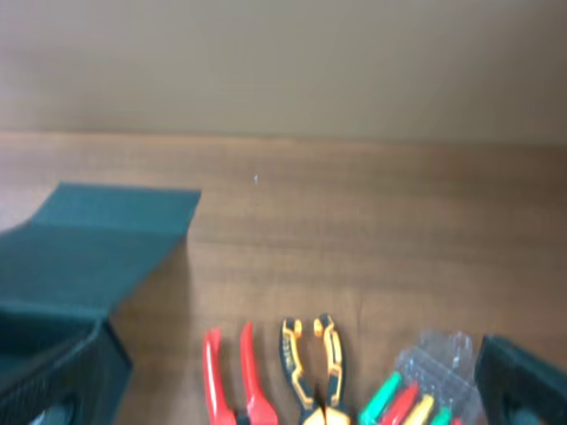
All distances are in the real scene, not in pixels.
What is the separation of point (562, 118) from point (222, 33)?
509 millimetres

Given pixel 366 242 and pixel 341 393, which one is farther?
pixel 366 242

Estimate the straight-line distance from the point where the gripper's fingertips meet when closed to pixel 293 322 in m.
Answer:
0.265

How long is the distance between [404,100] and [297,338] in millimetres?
387

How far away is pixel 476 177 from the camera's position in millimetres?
533

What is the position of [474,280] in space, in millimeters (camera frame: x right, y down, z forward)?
(207, 73, 408)

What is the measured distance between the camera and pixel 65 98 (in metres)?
0.595

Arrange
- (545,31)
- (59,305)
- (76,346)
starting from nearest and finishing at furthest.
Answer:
(76,346), (59,305), (545,31)

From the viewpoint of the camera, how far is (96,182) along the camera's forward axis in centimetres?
53.0

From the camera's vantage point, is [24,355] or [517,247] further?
[517,247]

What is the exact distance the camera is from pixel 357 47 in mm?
508

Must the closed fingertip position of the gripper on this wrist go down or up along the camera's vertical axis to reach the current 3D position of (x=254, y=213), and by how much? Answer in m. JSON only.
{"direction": "up", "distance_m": 0.034}

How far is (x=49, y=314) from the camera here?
29.5 cm

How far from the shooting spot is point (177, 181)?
530mm

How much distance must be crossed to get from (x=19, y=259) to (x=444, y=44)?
55.0cm

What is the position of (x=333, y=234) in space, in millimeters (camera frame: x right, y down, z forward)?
(61, 26, 458)

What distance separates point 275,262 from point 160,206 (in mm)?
175

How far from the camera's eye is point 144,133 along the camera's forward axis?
0.617m

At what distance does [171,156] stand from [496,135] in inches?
19.62

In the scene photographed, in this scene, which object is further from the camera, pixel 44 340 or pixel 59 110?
pixel 59 110

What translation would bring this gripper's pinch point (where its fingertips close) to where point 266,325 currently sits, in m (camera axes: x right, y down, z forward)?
(-0.018, 0.074, 0.276)

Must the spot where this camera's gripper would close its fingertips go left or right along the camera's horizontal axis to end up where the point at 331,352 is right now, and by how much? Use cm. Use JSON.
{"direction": "right", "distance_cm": 3.9}

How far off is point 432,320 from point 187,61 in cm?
45.6

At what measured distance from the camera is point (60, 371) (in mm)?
77

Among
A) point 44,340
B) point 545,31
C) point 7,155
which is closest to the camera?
point 44,340

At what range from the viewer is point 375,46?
19.88 inches

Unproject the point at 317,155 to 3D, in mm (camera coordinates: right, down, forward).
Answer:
(51, -86, 573)
